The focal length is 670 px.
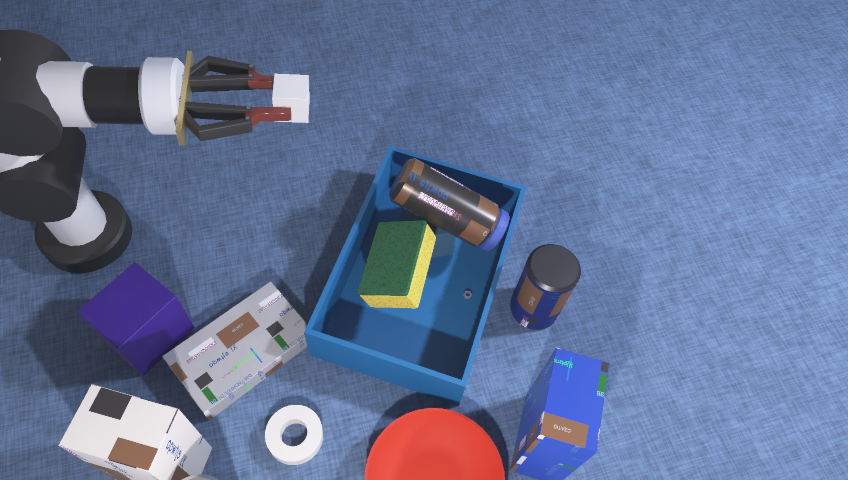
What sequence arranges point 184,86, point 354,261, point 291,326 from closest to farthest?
point 184,86, point 291,326, point 354,261

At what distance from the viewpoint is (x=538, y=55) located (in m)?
1.154

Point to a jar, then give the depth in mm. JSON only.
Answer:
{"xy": [448, 205], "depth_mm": 826}

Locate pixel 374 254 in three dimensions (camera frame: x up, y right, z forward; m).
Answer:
(-0.018, -0.062, 0.833)

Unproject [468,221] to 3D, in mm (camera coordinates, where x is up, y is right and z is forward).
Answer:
(23, 56, 833)

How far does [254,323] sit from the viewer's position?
0.837 metres

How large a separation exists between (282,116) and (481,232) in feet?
0.930

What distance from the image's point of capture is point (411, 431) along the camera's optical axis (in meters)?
0.794

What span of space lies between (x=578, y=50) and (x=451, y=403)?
674 millimetres

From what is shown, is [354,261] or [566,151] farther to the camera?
[566,151]

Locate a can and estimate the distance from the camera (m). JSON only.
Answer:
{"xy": [544, 286], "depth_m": 0.789}

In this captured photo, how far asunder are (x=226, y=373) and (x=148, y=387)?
0.104 meters

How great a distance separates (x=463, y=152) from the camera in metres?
1.035

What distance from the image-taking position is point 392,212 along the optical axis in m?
0.967

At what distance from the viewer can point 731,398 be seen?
0.859 m

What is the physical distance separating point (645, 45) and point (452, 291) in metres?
0.611

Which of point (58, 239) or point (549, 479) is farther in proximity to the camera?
point (58, 239)

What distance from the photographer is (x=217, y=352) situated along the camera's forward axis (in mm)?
815

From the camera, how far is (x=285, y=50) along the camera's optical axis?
1122mm
